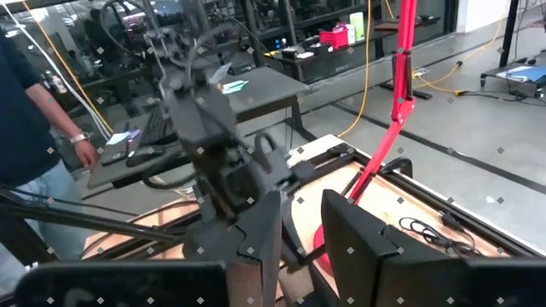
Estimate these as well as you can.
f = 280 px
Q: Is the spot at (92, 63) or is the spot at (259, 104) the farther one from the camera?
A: My answer is the spot at (92, 63).
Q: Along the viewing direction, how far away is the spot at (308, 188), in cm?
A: About 72 centimetres from the camera.
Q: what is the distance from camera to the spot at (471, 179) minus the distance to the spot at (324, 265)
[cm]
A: Around 138 centimetres deeper.
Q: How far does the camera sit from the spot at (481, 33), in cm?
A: About 474 centimetres from the camera.
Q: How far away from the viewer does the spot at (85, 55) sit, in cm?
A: Estimated at 331 centimetres.
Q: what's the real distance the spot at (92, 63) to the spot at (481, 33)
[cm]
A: roughly 604 centimetres
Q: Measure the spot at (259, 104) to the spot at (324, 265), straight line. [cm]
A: Best guess: 61 centimetres.
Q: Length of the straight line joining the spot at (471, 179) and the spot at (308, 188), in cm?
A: Around 169 centimetres, point to point.
